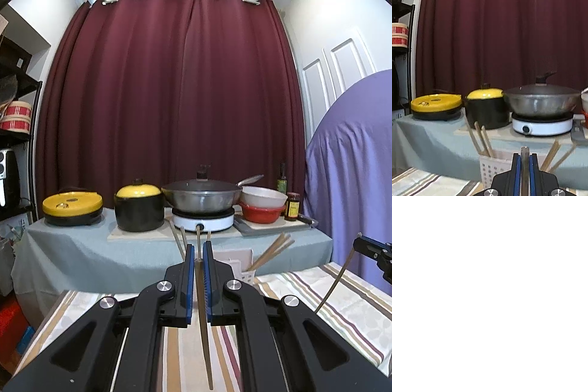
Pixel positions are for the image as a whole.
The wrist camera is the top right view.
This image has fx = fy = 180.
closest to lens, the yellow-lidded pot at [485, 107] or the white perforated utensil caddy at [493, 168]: the white perforated utensil caddy
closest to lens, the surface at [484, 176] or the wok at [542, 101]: the surface at [484, 176]
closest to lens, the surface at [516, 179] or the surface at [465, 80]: the surface at [516, 179]
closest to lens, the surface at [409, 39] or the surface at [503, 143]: the surface at [503, 143]
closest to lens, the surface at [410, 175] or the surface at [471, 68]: the surface at [410, 175]
